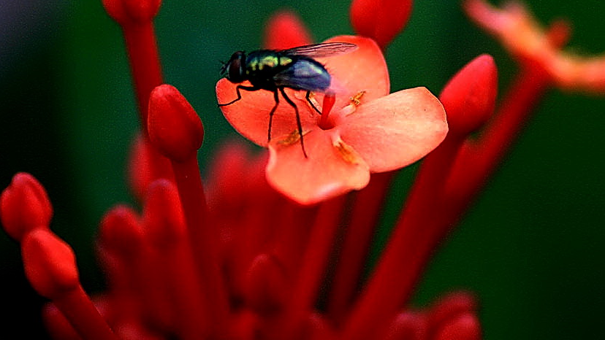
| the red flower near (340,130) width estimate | 0.5 inches |
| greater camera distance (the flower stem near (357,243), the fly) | The flower stem |
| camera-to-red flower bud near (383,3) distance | 3.9 inches |
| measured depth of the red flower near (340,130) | 3.4 inches |
